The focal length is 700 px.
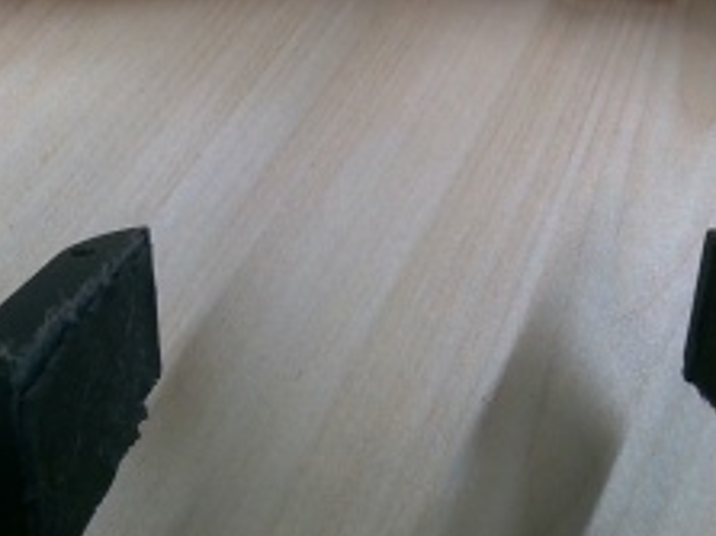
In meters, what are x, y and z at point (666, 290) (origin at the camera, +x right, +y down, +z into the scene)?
(0.054, 0.004, 0.122)

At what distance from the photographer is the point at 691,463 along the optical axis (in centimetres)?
11.2

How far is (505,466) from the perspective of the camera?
0.110 m

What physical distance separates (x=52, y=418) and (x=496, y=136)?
0.093 meters

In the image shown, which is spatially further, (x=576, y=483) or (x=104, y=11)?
(x=104, y=11)

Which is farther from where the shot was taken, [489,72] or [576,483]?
[489,72]

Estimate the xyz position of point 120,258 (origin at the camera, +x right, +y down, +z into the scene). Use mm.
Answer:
(-26, -1, 76)

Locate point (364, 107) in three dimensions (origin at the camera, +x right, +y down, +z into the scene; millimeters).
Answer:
(1, -30, 128)

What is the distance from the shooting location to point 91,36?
0.420 ft

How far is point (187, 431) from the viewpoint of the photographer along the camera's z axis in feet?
0.353

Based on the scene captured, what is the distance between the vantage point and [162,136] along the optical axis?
12.3cm

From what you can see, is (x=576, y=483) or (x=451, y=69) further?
(x=451, y=69)

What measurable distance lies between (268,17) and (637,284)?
0.085 m

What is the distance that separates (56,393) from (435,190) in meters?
0.078

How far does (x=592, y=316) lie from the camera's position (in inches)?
4.68

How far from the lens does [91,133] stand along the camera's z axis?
0.400 ft

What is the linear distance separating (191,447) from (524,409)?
53mm

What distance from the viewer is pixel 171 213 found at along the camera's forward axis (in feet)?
0.389

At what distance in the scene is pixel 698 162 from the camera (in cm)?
13.1

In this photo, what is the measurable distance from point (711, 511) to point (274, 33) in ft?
0.367

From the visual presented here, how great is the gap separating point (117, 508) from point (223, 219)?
0.048m
